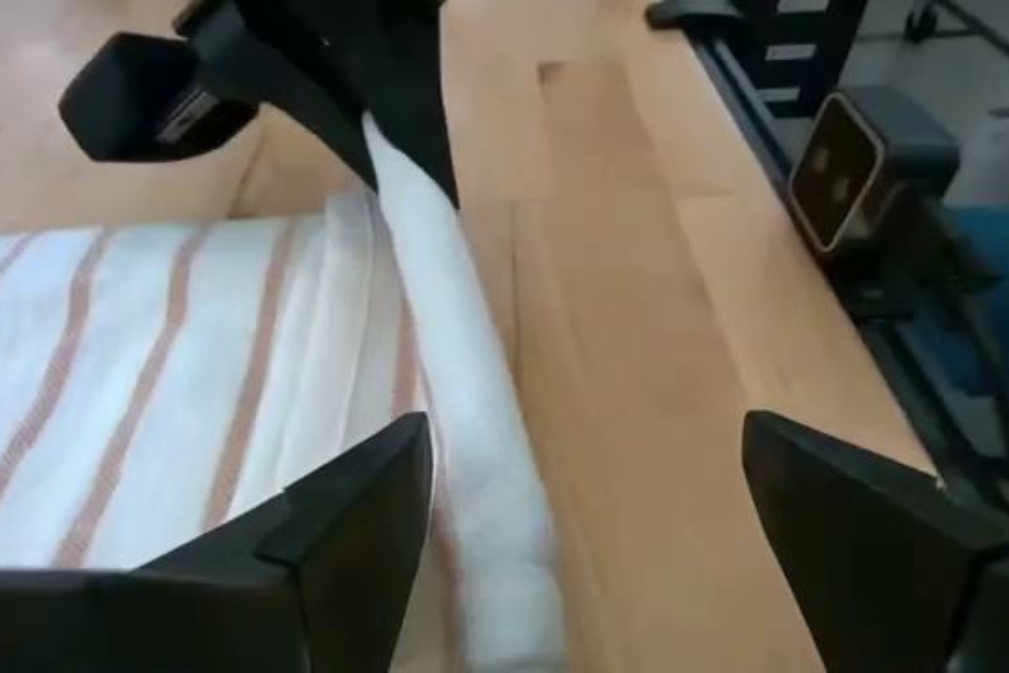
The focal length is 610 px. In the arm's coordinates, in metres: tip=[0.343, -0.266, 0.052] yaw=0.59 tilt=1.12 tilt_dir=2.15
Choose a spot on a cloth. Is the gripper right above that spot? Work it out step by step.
Cloth: pixel (170, 361)
Where the gripper would land: (562, 603)
Error right in the picture ≈ -0.135 m
Error up in the picture ≈ 0.081 m
Picture right, in the arm's axes = (cos(yaw), sin(yaw)) = (cos(0.59), sin(0.59)) = (0.831, 0.556)
Picture up, in the arm's axes = (-sin(yaw), cos(yaw)) = (-0.556, 0.831)
Move = error right * picture right + error up * picture up = -0.135 * (0.831, 0.556) + 0.081 * (-0.556, 0.831) = (-0.157, -0.008) m
New position = tip + move = (0.343, -0.266) + (-0.157, -0.008) = (0.186, -0.274) m
Distance to move = sqrt((-0.157)^2 + (-0.008)^2) = 0.157 m
Lined up (within 0.02 m)? 0.157 >= 0.02, so no
